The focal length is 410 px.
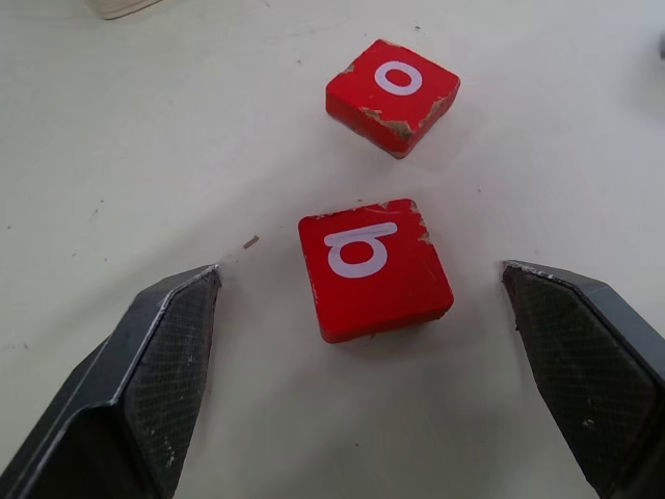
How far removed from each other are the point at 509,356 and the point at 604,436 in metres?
0.030

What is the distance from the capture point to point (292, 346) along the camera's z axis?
0.095 meters

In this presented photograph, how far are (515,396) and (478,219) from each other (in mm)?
46

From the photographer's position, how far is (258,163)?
0.383ft

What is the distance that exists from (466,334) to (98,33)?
15.3cm

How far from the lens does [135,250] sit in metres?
0.106

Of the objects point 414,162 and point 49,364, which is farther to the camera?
point 414,162

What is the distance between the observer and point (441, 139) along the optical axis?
0.123 m

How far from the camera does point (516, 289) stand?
0.310 ft

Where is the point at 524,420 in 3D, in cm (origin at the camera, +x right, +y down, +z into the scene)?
(4.3, 3.7, 8.8)

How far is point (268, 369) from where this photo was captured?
0.093m

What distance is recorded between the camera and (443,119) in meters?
0.127

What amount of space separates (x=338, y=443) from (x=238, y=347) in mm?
31

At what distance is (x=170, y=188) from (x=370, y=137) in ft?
0.193

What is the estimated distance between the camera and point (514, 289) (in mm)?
97

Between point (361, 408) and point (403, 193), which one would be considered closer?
point (361, 408)

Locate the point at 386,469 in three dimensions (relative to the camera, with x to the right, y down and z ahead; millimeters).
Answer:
(12, 46, 84)

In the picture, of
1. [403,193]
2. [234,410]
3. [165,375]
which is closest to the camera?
[165,375]

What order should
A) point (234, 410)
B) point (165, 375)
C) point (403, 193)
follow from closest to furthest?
point (165, 375) < point (234, 410) < point (403, 193)

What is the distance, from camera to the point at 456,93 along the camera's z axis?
0.411 feet

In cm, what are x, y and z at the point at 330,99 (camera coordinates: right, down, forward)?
(0.1, -4.4, 12.1)

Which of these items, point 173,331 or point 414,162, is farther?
point 414,162

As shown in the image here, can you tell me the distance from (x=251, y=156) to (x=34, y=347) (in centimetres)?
7.2
